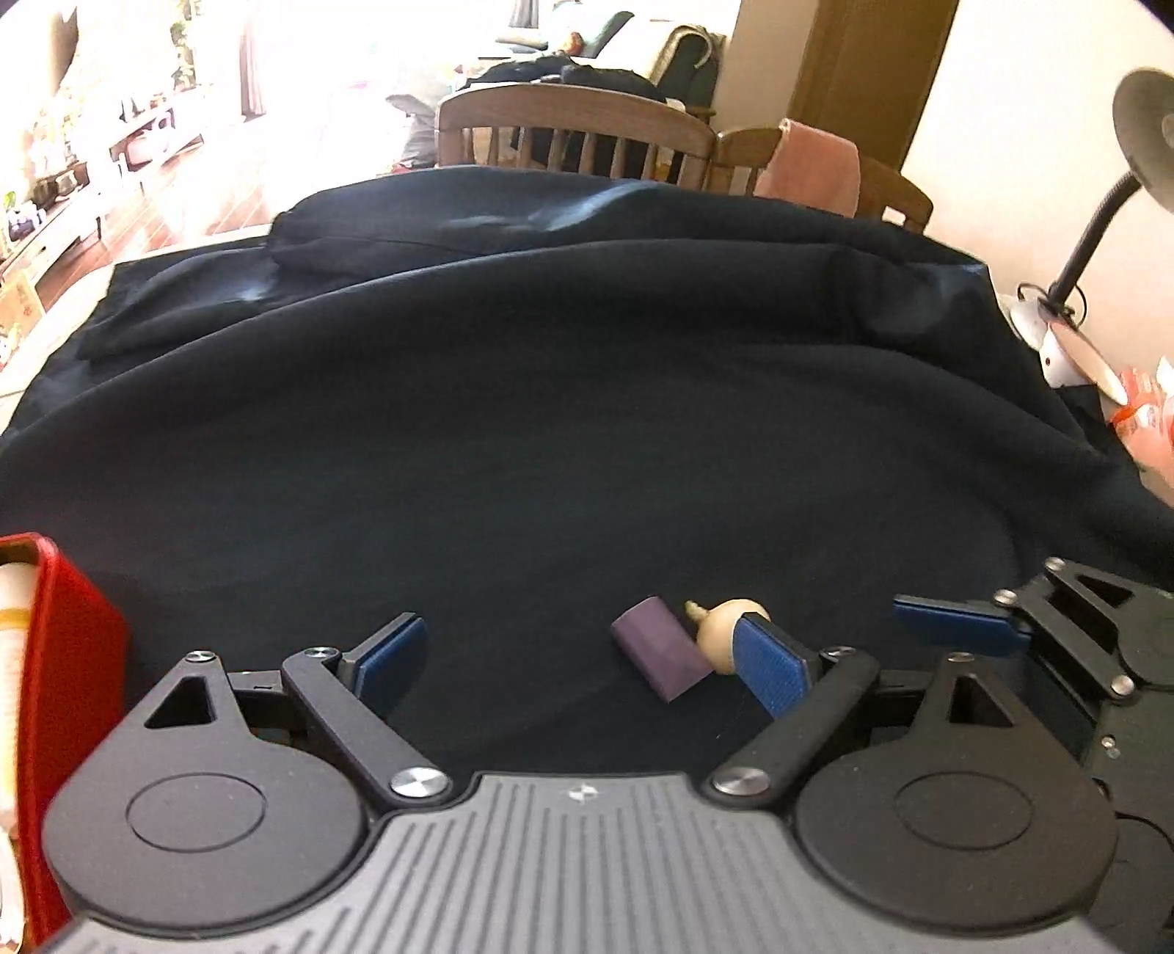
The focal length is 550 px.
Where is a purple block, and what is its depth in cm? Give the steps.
Location: (660, 657)
Endpoints: (635, 667), (686, 629)
Size in pixels = √((686 - 635)² + (667 - 629)²) = 64 px
Physical size ≈ 2.4 cm
Distance from the camera = focal length · physical size / size in pixels = 550 · 2.4 / 64 = 20.6 cm
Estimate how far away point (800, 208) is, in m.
0.341
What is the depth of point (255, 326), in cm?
22.9
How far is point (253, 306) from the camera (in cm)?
29.8
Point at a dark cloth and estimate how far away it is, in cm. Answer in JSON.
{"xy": [551, 439], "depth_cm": 26.5}
